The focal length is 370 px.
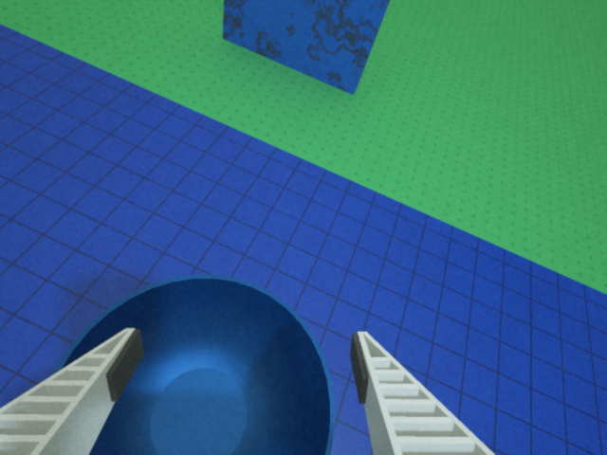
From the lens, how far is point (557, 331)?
1.173 ft

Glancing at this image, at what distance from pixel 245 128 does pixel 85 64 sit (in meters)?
0.915

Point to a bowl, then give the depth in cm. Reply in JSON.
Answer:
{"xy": [214, 373], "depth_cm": 26.9}

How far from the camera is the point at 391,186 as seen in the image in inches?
51.86

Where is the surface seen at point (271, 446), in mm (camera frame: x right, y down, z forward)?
(-21, 145, 242)

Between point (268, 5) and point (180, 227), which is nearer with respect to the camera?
point (180, 227)

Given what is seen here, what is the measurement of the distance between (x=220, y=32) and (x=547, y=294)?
1.683 metres

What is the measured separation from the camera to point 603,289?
1.254 meters

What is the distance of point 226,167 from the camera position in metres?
0.385

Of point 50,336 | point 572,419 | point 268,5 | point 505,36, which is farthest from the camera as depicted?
point 505,36

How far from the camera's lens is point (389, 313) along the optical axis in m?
0.330

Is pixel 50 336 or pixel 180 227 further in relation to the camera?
pixel 180 227

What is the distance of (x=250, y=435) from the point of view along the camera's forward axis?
0.822 ft

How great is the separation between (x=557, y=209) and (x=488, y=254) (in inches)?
51.96

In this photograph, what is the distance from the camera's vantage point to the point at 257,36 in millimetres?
1537

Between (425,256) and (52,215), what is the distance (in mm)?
348

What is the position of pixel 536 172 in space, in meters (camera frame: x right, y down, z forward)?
(0.983, -0.234, 1.546)

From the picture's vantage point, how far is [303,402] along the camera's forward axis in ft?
0.797
